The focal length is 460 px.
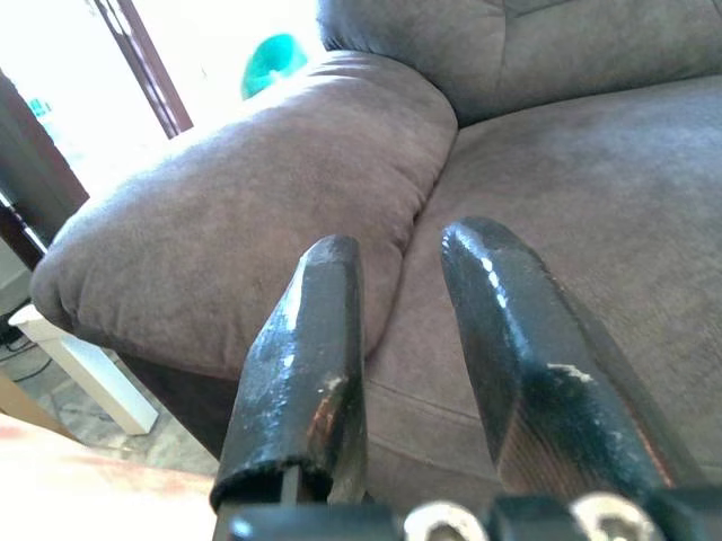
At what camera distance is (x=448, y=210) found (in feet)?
1.474

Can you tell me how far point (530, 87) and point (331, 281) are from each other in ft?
2.153

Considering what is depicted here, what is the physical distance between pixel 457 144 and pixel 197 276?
43.5 centimetres

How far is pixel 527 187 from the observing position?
42.6 centimetres

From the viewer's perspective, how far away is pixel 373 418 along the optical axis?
0.338m

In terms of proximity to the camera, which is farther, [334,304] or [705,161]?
[705,161]

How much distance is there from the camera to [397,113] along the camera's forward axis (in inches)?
21.07

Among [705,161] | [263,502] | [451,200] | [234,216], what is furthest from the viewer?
[451,200]

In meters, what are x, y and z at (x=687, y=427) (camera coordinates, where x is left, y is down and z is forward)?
(-0.196, 0.101, 0.266)

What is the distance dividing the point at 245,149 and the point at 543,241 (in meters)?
0.255

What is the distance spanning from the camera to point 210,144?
1.277 ft

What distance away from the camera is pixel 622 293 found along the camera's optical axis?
0.306 meters

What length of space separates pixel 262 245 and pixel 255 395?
0.247 meters

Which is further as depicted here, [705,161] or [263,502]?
[705,161]

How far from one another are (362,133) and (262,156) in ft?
0.402

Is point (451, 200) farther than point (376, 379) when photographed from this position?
Yes

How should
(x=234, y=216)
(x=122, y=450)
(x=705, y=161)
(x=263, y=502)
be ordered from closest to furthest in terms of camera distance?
(x=263, y=502), (x=234, y=216), (x=705, y=161), (x=122, y=450)

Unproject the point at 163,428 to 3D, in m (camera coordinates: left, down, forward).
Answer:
(0.413, 0.361, 0.950)

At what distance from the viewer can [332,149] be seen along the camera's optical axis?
407mm

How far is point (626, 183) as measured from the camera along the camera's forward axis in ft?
1.247

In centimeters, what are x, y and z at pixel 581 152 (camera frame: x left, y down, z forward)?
(-22.2, -10.5, 44.7)

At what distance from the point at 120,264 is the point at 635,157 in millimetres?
435

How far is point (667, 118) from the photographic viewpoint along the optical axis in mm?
456
